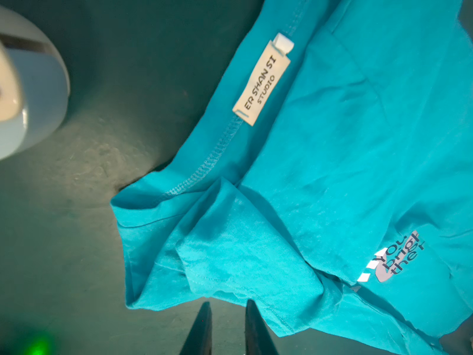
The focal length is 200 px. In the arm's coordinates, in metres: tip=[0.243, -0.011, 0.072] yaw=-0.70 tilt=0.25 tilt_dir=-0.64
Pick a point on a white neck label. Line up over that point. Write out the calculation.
White neck label: pixel (263, 83)
Where the gripper would land: (214, 246)
Offset right in the image ≈ 0.035 m
Offset up in the image ≈ 0.086 m
Image right, in the arm's axes = (cos(yaw), sin(yaw)) = (cos(-0.70), sin(-0.70)) = (0.765, -0.644)
Image up, in the arm's axes = (-sin(yaw), cos(yaw)) = (0.644, 0.765)
Move = offset right × image right + offset up × image up = 0.035 × (0.765, -0.644) + 0.086 × (0.644, 0.765) = (0.082, 0.043) m
Target = tip + move = (0.243, -0.011) + (0.082, 0.043) = (0.325, 0.032) m
Distance to move = √(0.082² + 0.043²) = 0.093 m
Already lined up (within 0.02 m)? 0.093 ≥ 0.02, so no
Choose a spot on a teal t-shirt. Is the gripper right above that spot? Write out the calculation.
Teal t-shirt: pixel (347, 154)
Where the gripper would land: (214, 246)
Offset right in the image ≈ 0.100 m
Offset up in the image ≈ 0.043 m
Image right, in the arm's axes = (cos(yaw), sin(yaw)) = (cos(-0.70), sin(-0.70)) = (0.765, -0.644)
Image up, in the arm's axes = (-sin(yaw), cos(yaw)) = (0.644, 0.765)
Move = offset right × image right + offset up × image up = 0.100 × (0.765, -0.644) + 0.043 × (0.644, 0.765) = (0.104, -0.032) m
Target = tip + move = (0.243, -0.011) + (0.104, -0.032) = (0.347, -0.043) m
Distance to move = √(0.104² + (-0.032)²) = 0.109 m
Lined up (within 0.02 m)? 0.109 ≥ 0.02, so no
